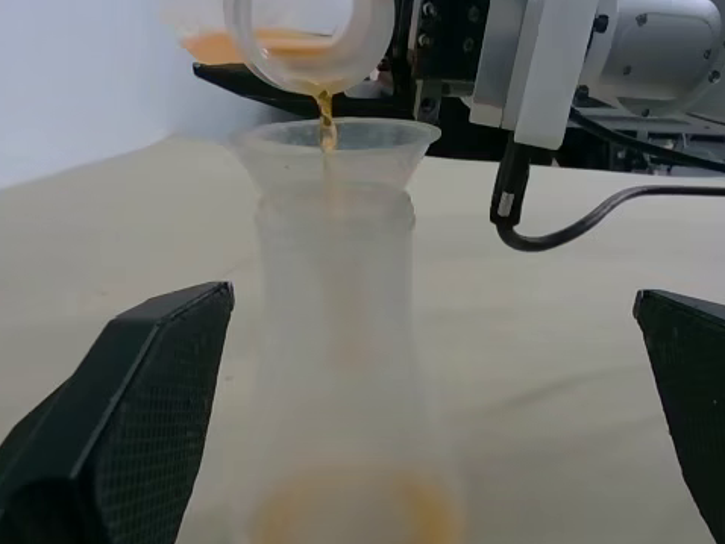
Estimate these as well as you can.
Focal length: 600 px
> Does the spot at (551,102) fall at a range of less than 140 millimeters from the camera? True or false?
False
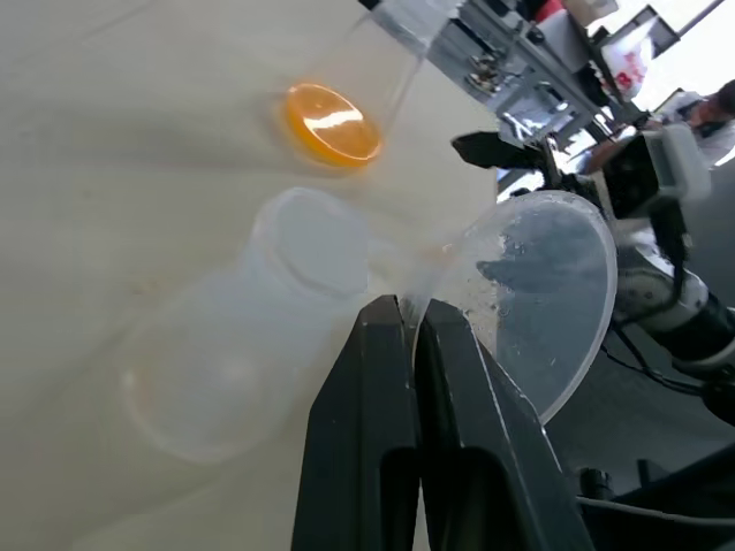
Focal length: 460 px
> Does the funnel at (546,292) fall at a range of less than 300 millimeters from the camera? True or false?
True
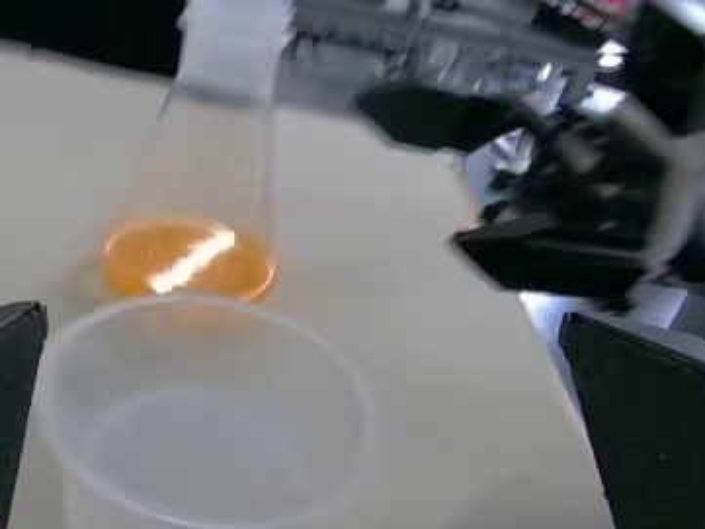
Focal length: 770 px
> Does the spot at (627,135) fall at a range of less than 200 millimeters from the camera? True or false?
False
